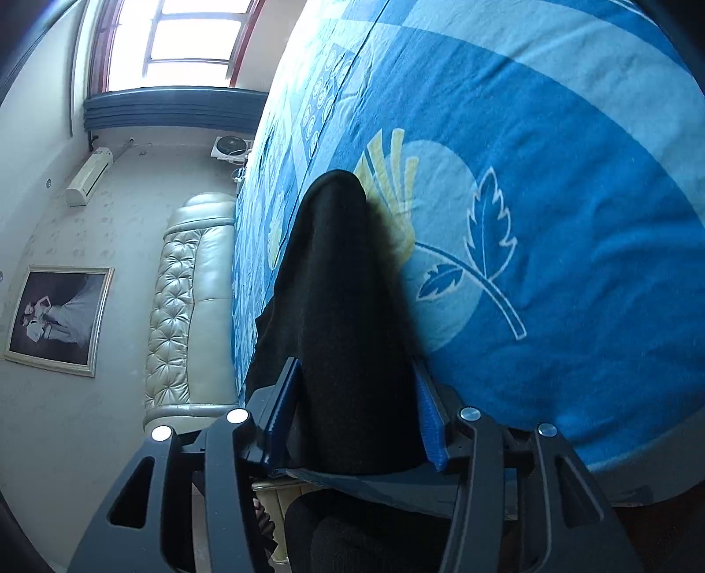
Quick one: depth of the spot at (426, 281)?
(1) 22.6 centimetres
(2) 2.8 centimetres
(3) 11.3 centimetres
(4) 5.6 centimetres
3
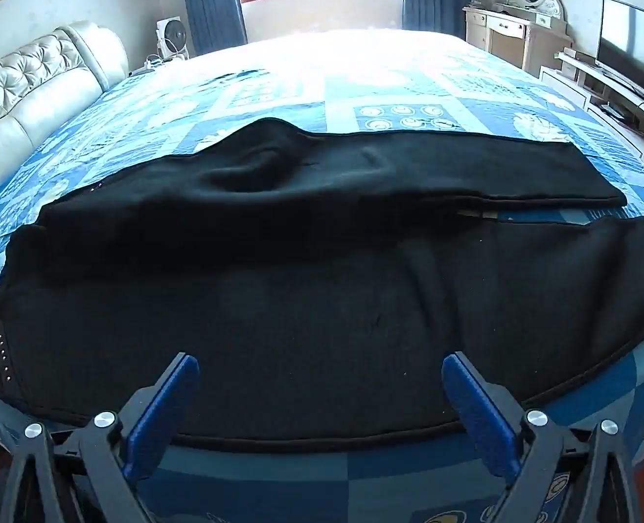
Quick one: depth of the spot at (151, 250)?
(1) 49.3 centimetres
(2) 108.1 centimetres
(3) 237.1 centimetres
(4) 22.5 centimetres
4
